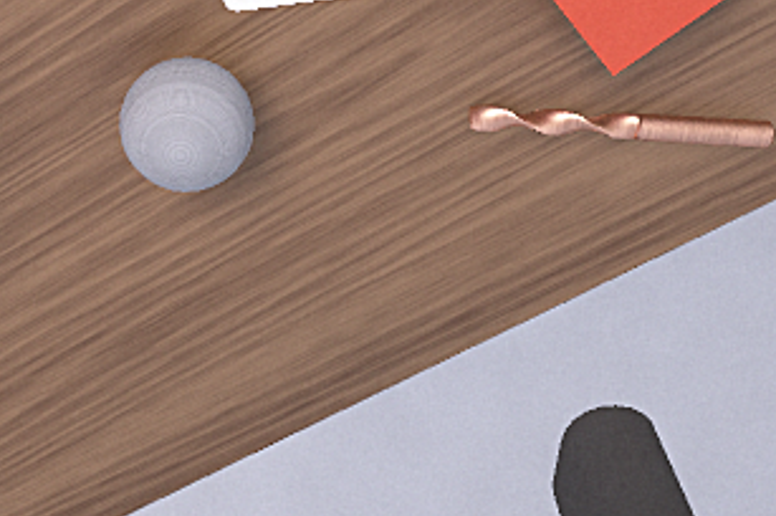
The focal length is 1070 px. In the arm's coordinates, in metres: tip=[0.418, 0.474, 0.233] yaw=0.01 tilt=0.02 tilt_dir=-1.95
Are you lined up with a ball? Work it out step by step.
Ball: pixel (185, 125)
Going straight down, the gripper lands at: (274, 53)
Error right in the image ≈ -0.020 m
Error up in the image ≈ -0.006 m
Image right, in the arm's axes = (cos(yaw), sin(yaw)) = (cos(0.01), sin(0.01)) = (1.000, 0.010)
Image up, in the arm's axes = (-sin(yaw), cos(yaw)) = (-0.010, 1.000)
Move = error right · image right + error up · image up = -0.020 · (1.000, 0.010) + (-0.006) · (-0.010, 1.000) = (-0.020, -0.006) m
Goal = tip + move = (0.418, 0.474) + (-0.020, -0.006) = (0.398, 0.468) m
Distance to move = √((-0.020)² + (-0.006)²) = 0.021 m
Lined up (within 0.02 m)? 0.021 ≥ 0.02, so no
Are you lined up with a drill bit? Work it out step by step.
Drill bit: pixel (630, 125)
Going straight down, the gripper lands at: (274, 53)
Error right in the image ≈ 0.094 m
Error up in the image ≈ -0.014 m
Image right, in the arm's axes = (cos(yaw), sin(yaw)) = (cos(0.01), sin(0.01)) = (1.000, 0.010)
Image up, in the arm's axes = (-sin(yaw), cos(yaw)) = (-0.010, 1.000)
Move = error right · image right + error up · image up = 0.094 · (1.000, 0.010) + (-0.014) · (-0.010, 1.000) = (0.094, -0.013) m
Goal = tip + move = (0.418, 0.474) + (0.094, -0.013) = (0.512, 0.461) m
Distance to move = √(0.094² + (-0.013)²) = 0.095 m
Lined up (within 0.02 m)? 0.095 ≥ 0.02, so no
